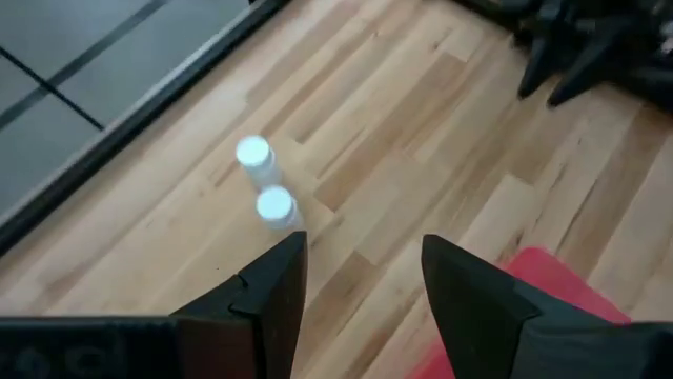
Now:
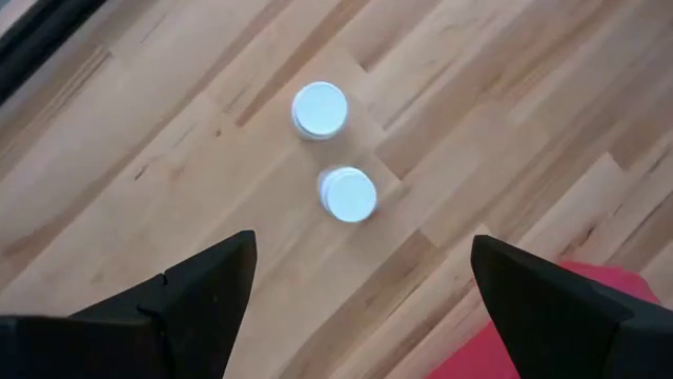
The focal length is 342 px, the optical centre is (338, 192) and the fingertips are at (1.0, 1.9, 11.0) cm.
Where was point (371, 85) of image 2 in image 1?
[305, 153]
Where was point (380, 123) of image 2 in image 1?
[314, 175]
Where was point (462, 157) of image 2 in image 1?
[382, 191]
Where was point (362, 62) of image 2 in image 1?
[298, 140]
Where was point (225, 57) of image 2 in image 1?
[210, 147]
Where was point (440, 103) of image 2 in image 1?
[357, 157]
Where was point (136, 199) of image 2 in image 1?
[144, 242]
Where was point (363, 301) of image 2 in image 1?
[311, 322]
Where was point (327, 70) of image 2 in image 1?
[275, 147]
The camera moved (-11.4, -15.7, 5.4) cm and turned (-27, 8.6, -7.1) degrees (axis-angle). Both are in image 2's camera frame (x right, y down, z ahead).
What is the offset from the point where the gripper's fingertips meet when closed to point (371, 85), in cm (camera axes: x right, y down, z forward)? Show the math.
Match in image 1: (305, 153)
Lens distortion: small
With the camera's turn undone = (305, 153) rotated by (27, -8.6, 7.1) degrees = (257, -47)
Parallax in y = -47 - 85 = -132 px
Pixels from centre = -47 - 192 = -239 px
Depth = (focal length · move down - pixels from centre · move ahead) / parallax = (342 · (-15.7) - (-239) · 5.4) / (-132) = (-5369.4 - (-1290.6)) / (-132) = -4078.8 / (-132) = 30.9 cm
Right of the camera = (x - centre x) · depth / focal length = (371 - 338) · 30.9 / 342 = 3.0 cm
Down from the camera = (y - centre y) · depth / focal length = (85 - 192) · 30.9 / 342 = -9.7 cm
Offset = (right, down, depth) - fingertips = (3.0, -9.7, 30.9) - (1.0, 1.9, 11.0) = (2.0, -11.6, 19.9) cm
Between the fingers? no
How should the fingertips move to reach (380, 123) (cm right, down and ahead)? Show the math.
Match in image 1: (314, 175)
Lens distortion: small
With the camera's turn undone = (314, 175) rotated by (27, -8.6, 7.1) degrees = (267, -14)
Parallax in y = -14 - 123 = -137 px
Pixels from centre = -14 - 192 = -206 px
Depth = (focal length · move down - pixels from centre · move ahead) / parallax = (342 · (-15.7) - (-206) · 5.4) / (-137) = (-5369.4 - (-1112.4)) / (-137) = -4257 / (-137) = 31.1 cm
Right of the camera = (x - centre x) · depth / focal length = (380 - 338) · 31.1 / 342 = 3.8 cm
Down from the camera = (y - centre y) · depth / focal length = (123 - 192) · 31.1 / 342 = -6.3 cm
Offset = (right, down, depth) - fingertips = (3.8, -6.3, 31.1) - (1.0, 1.9, 11.0) = (2.8, -8.2, 20.1) cm
Between the fingers? no
